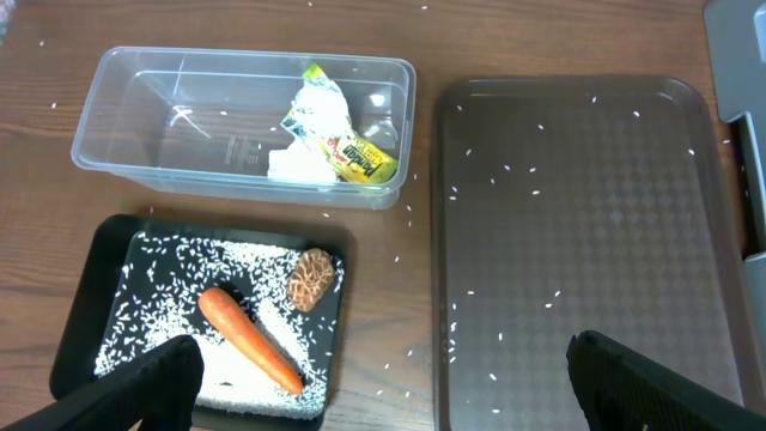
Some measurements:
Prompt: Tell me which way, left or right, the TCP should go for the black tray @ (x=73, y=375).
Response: Left

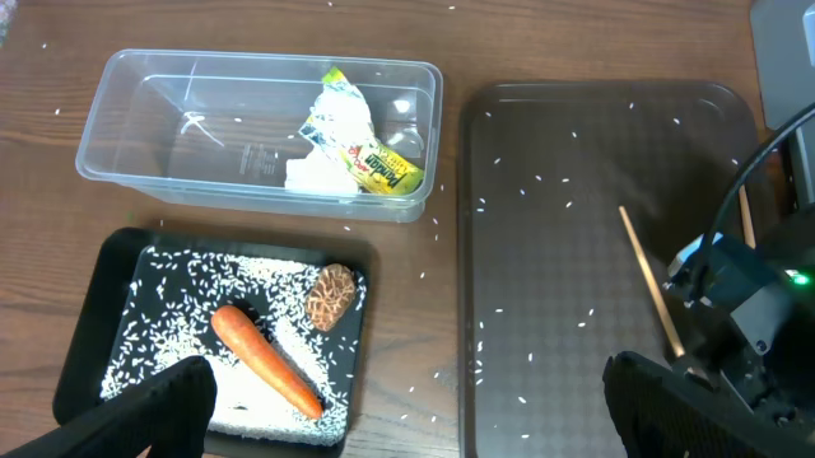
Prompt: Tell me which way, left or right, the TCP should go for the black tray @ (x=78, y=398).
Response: Left

